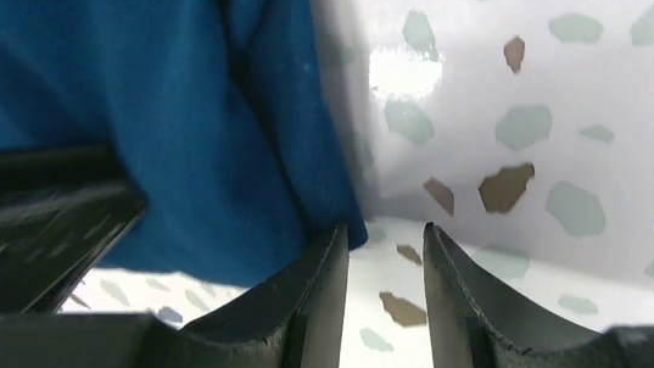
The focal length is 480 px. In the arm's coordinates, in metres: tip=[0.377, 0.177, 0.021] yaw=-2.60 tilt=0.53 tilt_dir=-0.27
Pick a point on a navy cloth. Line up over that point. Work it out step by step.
Navy cloth: pixel (152, 33)
Going straight down, the gripper lands at: (396, 218)
Error right in the picture ≈ -0.057 m
Error up in the picture ≈ 0.061 m
Picture right, in the arm's axes = (cos(yaw), sin(yaw)) = (cos(-2.60), sin(-2.60)) = (-0.857, -0.516)
Picture up, in the arm's axes = (-sin(yaw), cos(yaw)) = (0.516, -0.857)
Move = error right * picture right + error up * picture up = -0.057 * (-0.857, -0.516) + 0.061 * (0.516, -0.857) = (0.080, -0.023) m
New position = tip + move = (0.377, 0.177) + (0.080, -0.023) = (0.457, 0.154) m
Length of the move = sqrt(0.080^2 + (-0.023)^2) = 0.083 m
Lined up before moving (within 0.02 m)? 0.083 >= 0.02, so no
